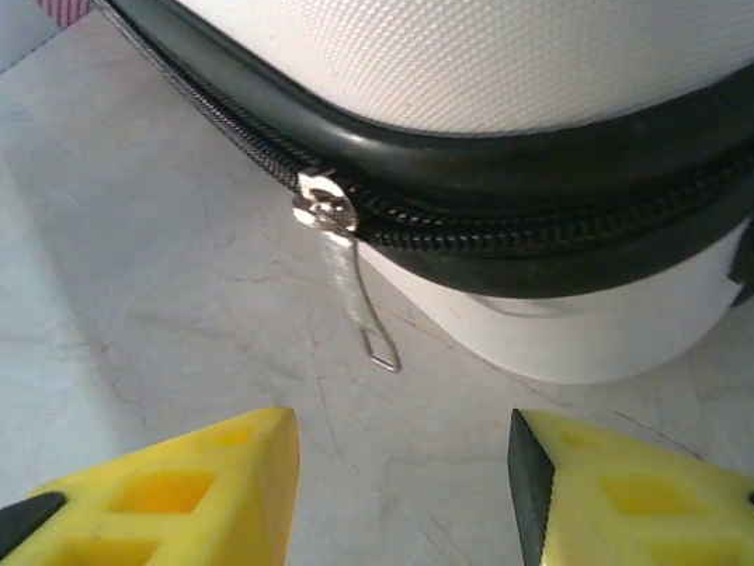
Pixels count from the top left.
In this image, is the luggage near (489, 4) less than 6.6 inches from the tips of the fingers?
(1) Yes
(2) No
1
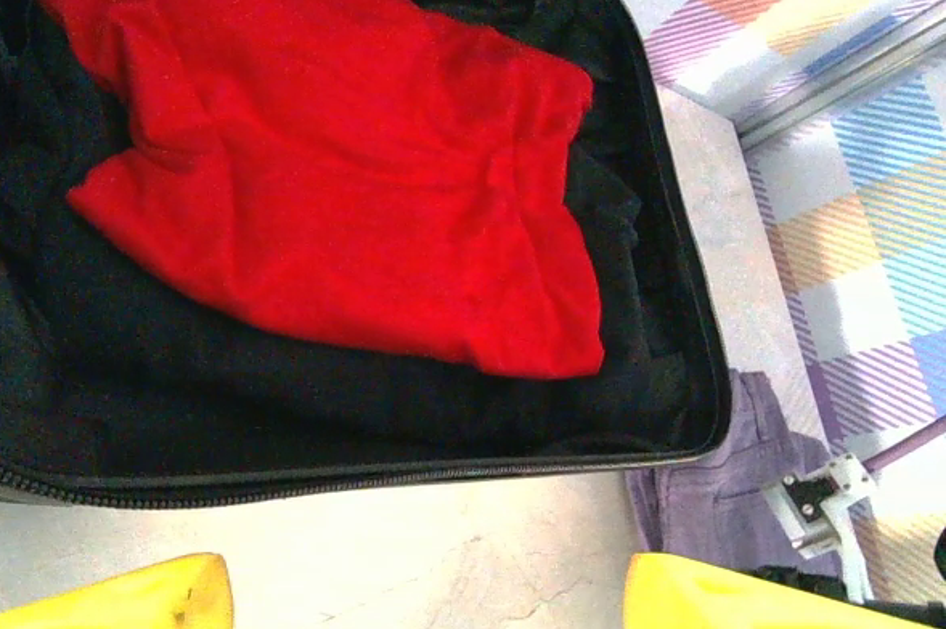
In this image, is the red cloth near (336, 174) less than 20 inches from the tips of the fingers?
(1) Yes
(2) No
1
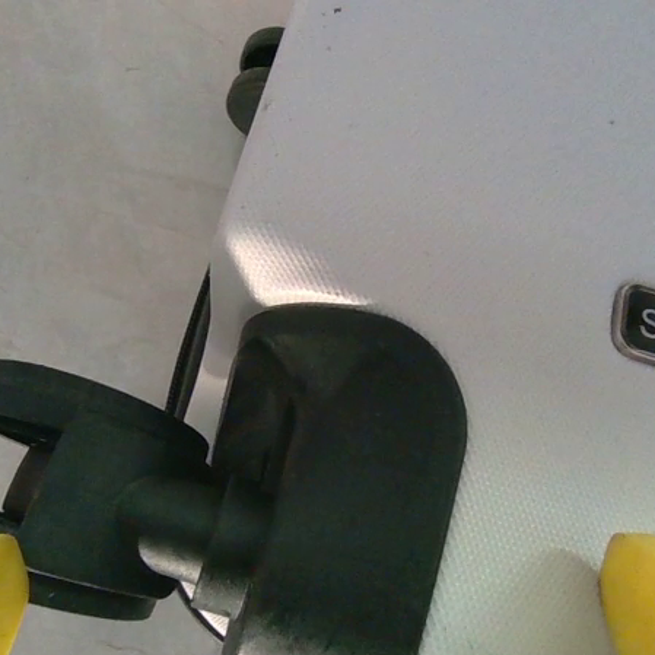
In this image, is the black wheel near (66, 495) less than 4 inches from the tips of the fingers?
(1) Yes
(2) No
1
